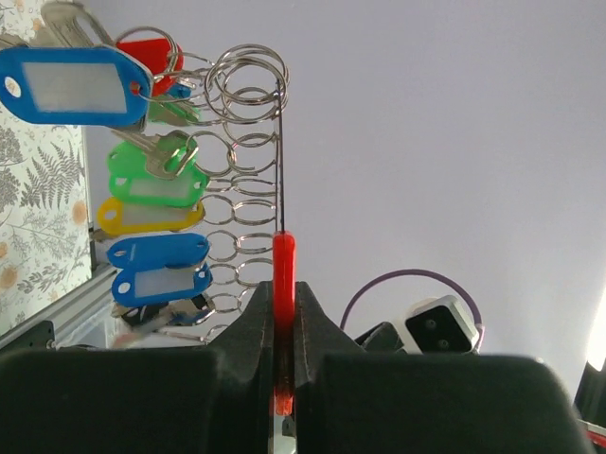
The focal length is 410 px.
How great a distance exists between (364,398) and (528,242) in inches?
32.23

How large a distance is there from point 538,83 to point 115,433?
2.617 ft

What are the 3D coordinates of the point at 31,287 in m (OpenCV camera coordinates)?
(-0.383, 0.085, 0.558)

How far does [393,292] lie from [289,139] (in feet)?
1.151

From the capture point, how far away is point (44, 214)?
1.901ft

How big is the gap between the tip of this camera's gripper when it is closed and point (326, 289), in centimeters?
65.4

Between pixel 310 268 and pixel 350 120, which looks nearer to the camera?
pixel 350 120

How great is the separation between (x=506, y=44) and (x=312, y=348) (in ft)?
2.415

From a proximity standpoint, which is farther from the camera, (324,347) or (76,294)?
(76,294)

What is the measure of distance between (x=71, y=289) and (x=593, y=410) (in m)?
2.881

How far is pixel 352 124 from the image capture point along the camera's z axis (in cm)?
70.9

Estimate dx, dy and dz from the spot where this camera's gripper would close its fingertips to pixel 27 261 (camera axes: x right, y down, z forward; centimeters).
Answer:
(-37.6, 2.8, 40.0)

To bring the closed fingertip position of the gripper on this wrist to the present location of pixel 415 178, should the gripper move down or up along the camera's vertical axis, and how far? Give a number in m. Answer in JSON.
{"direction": "up", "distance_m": 0.106}

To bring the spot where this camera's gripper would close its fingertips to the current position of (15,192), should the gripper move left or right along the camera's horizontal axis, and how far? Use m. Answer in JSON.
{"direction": "left", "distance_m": 0.369}

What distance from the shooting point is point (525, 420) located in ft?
0.103

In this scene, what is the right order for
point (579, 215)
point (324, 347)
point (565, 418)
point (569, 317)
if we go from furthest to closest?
point (569, 317)
point (579, 215)
point (324, 347)
point (565, 418)

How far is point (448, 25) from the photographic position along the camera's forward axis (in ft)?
2.163

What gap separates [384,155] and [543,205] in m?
0.294

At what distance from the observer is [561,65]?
66.4cm

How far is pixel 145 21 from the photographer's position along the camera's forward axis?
0.686 meters

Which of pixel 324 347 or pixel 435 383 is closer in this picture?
pixel 435 383

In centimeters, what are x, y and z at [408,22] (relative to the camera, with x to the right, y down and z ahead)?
(17.0, -33.1, 66.2)

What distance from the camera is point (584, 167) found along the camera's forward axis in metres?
0.703

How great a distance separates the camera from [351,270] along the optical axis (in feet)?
2.555

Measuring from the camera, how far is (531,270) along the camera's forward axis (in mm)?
757

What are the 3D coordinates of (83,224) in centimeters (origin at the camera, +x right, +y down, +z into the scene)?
(-37.4, -0.4, 68.1)

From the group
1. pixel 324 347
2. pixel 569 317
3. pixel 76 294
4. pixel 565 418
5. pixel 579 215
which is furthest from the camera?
pixel 569 317
